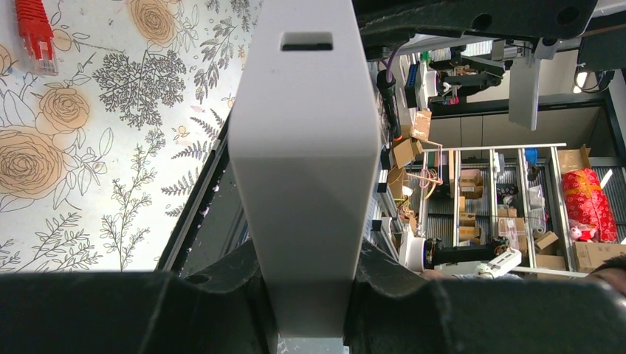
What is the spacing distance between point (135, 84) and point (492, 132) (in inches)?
185.40

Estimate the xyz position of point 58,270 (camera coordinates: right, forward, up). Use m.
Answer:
(-0.158, 0.194, -0.056)

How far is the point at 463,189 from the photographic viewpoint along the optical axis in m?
4.03

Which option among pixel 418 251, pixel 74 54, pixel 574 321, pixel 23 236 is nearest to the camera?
pixel 574 321

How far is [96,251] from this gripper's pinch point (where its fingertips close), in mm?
162

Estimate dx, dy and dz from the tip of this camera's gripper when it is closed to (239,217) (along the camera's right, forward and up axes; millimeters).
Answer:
(-79, 197, -21)

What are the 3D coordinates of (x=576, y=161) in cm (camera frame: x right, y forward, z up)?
(305.4, 366.3, 21.6)

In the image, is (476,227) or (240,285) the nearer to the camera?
(240,285)

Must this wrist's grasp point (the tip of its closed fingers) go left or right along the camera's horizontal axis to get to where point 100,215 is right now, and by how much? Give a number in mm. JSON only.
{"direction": "left", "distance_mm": 145}

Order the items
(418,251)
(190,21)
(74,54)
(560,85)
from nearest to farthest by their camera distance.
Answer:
(74,54) < (190,21) < (418,251) < (560,85)

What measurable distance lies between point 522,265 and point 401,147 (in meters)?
1.71

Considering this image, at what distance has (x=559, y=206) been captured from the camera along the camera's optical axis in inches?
133.30

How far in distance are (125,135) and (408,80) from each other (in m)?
0.84

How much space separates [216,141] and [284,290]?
10.28 inches

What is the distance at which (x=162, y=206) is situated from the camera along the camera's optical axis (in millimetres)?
261

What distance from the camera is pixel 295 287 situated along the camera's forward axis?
81mm

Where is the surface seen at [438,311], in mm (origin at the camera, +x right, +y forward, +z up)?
(14, 34, -14)

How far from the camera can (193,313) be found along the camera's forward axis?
0.04 m

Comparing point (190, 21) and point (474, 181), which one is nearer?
point (190, 21)

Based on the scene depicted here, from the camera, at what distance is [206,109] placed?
305 millimetres

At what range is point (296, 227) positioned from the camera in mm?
61

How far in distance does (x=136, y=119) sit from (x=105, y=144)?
31 mm

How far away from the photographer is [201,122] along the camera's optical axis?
0.30m

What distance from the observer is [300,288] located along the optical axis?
81mm

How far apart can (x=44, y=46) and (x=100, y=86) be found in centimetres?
3.6

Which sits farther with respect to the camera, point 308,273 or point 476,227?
point 476,227

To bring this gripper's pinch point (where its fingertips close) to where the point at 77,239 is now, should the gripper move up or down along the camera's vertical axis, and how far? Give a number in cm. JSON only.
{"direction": "down", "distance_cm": 1.9}
